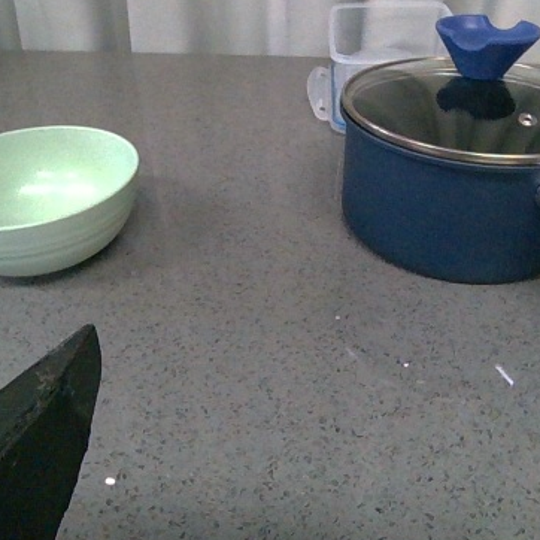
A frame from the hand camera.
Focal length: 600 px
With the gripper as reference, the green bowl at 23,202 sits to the left.
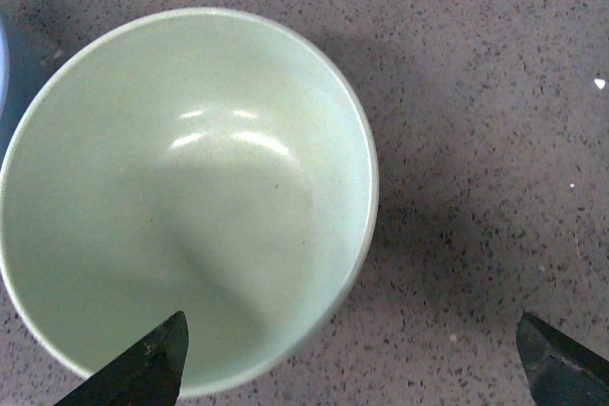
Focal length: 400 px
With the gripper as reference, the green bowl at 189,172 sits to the left.
